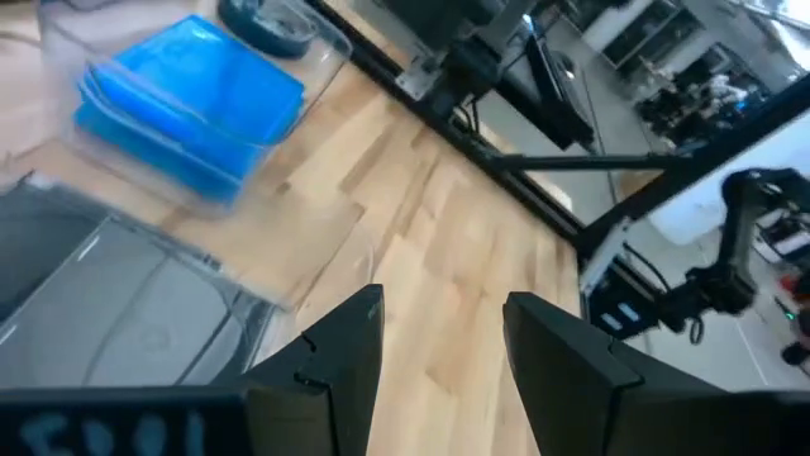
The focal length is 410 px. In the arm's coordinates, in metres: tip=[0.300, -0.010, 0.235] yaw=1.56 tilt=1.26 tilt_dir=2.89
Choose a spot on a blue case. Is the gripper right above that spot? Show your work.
Blue case: at (195, 115)
Spot straight below the gripper: below the image
Offset right in the image ≈ -0.115 m
Offset up in the image ≈ 0.272 m
Image right, in the arm's axes = (cos(yaw), sin(yaw)) = (cos(1.56), sin(1.56)) = (0.011, 1.000)
Image up, in the arm's axes = (-sin(yaw), cos(yaw)) = (-1.000, 0.011)
Move = offset right · image right + offset up · image up = -0.115 · (0.011, 1.000) + 0.272 · (-1.000, 0.011) = (-0.273, -0.112) m
Target = tip + move = (0.300, -0.010) + (-0.273, -0.112) = (0.027, -0.122) m
Distance to move = √((-0.273)² + (-0.112)²) = 0.295 m
Lined up (within 0.02 m)? 0.295 ≥ 0.02, so no
